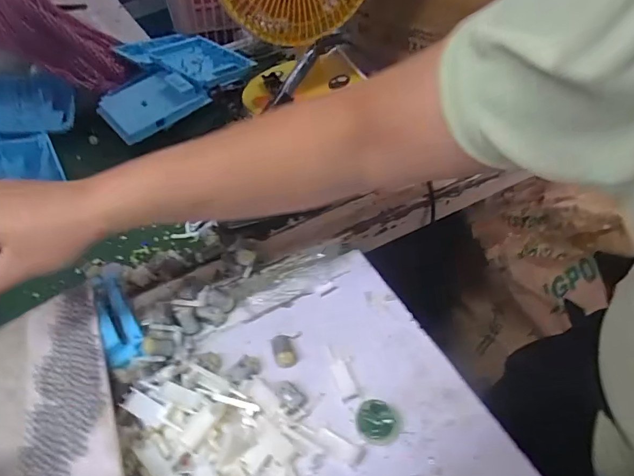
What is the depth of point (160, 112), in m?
0.668
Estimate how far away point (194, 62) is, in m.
0.751
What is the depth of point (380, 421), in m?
0.333
